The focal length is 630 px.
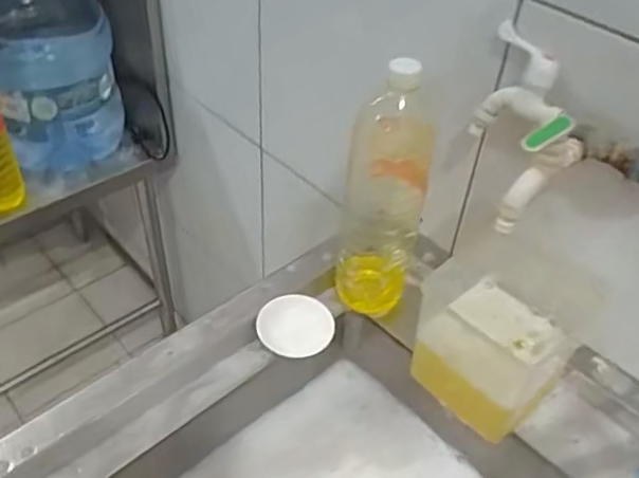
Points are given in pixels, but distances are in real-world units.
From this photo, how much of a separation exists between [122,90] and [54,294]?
2.694 feet

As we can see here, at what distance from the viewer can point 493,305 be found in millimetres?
705

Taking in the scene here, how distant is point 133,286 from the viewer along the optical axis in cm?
184.3

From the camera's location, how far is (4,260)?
1.92 metres

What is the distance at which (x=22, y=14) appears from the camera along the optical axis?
1027 millimetres

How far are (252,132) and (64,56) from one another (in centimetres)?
44.5

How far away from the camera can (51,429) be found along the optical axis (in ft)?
2.05

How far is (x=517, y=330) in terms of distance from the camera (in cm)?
68.2

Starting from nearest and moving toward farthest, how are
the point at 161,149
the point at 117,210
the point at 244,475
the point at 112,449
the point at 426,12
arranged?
the point at 112,449
the point at 244,475
the point at 426,12
the point at 161,149
the point at 117,210

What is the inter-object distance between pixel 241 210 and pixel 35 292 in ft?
2.36

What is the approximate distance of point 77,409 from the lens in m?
0.64

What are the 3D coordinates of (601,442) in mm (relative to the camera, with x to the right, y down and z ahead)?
(297, 214, 665)

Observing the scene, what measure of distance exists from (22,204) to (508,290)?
888 mm

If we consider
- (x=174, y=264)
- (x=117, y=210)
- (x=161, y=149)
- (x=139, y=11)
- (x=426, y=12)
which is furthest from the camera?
(x=117, y=210)

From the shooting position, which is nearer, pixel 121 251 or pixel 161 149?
pixel 161 149

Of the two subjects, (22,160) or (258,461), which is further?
(22,160)

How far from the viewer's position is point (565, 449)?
66.7cm

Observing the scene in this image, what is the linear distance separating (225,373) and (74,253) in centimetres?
143.0

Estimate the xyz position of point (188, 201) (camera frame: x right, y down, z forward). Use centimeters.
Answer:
(-33.2, -9.5, 160.7)

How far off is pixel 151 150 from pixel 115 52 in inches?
8.57

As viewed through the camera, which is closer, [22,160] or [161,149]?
[22,160]

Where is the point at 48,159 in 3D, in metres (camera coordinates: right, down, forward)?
(-0.518, -0.153, 1.207)

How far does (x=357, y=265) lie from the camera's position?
0.75 metres
